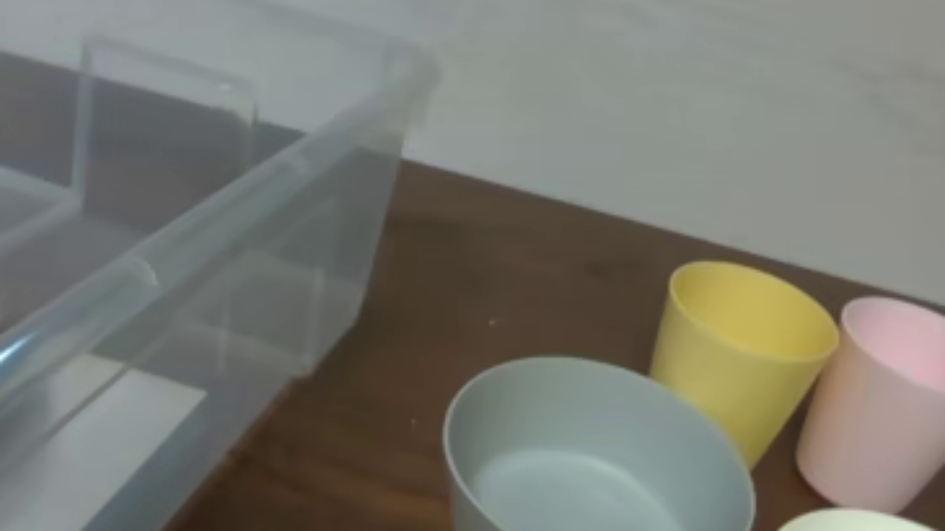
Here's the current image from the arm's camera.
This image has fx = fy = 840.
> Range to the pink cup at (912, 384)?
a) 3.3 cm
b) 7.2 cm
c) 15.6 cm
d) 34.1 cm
d
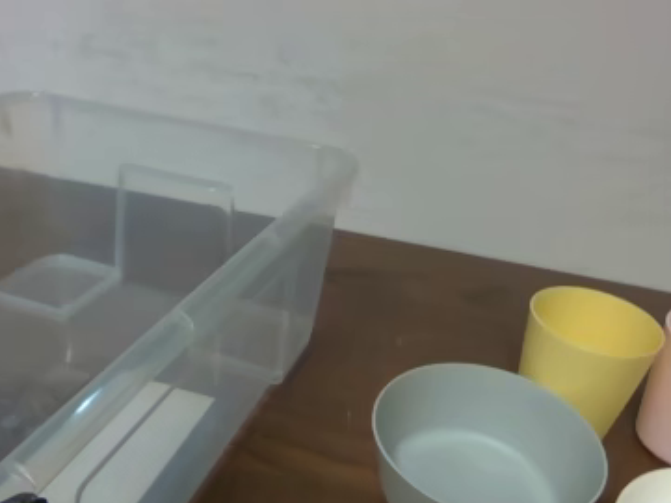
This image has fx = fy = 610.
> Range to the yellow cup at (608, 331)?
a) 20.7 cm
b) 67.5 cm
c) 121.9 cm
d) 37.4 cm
d
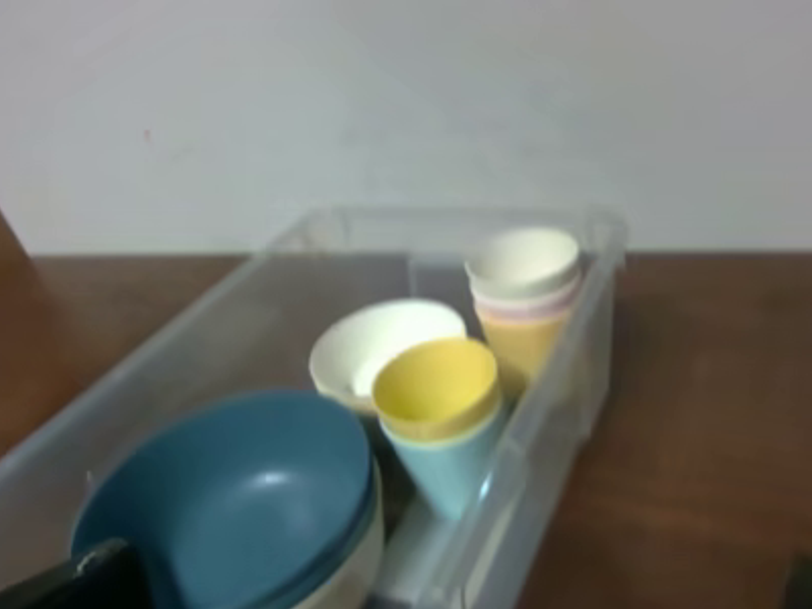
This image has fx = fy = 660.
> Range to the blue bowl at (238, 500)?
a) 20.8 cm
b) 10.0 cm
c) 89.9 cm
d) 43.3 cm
d
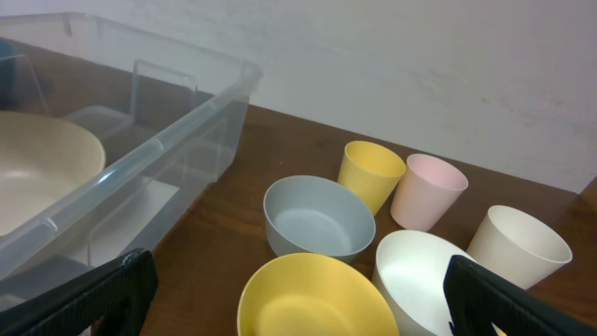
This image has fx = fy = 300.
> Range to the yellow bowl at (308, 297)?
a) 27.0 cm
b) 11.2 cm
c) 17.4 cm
a
